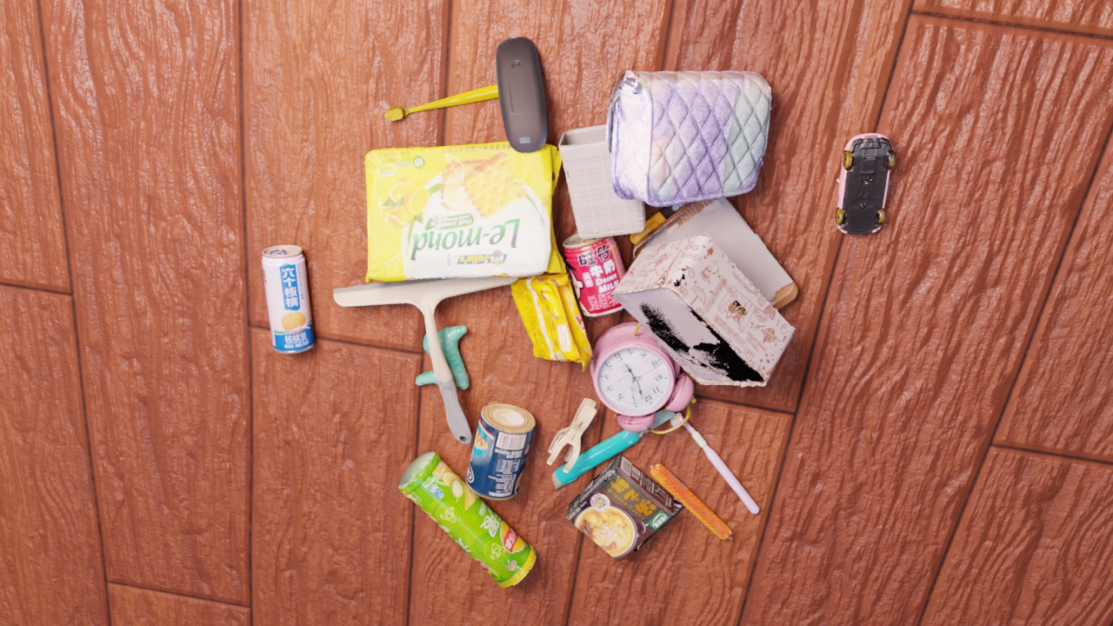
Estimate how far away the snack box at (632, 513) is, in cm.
111.1
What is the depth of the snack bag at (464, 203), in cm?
94.7
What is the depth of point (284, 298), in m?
1.014
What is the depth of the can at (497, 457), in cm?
107.7
